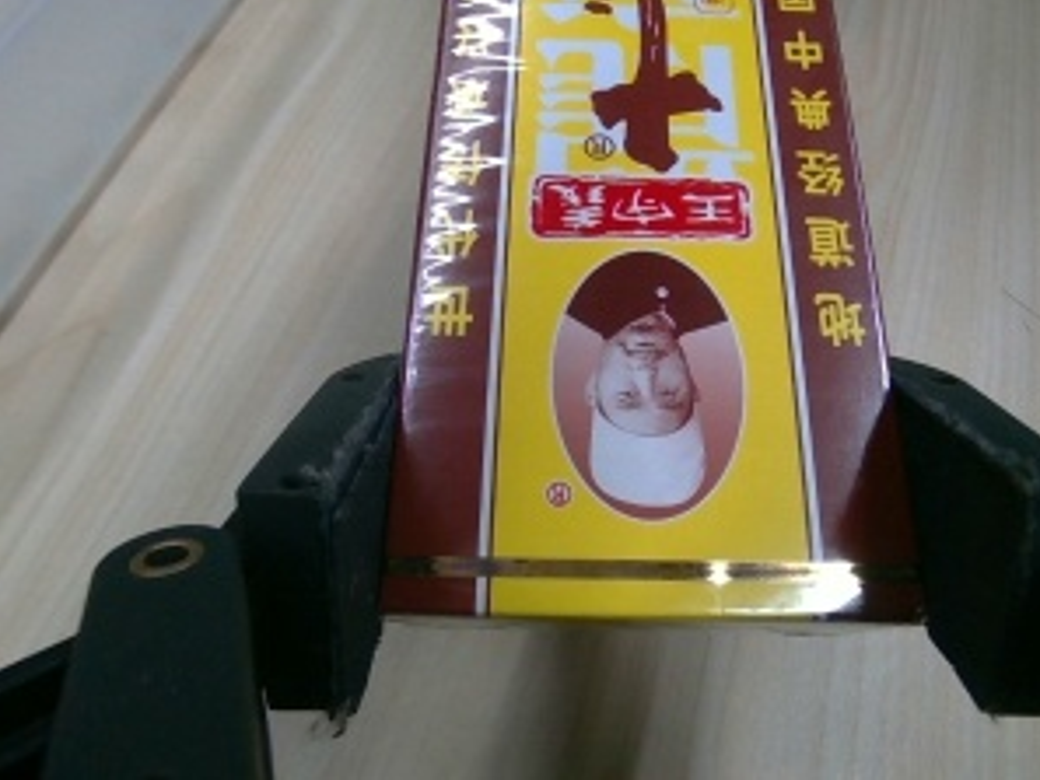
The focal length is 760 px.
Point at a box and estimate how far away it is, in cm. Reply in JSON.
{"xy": [649, 449], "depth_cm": 7.7}
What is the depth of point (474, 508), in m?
0.07
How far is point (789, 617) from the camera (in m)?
0.07
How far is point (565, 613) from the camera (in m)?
0.07
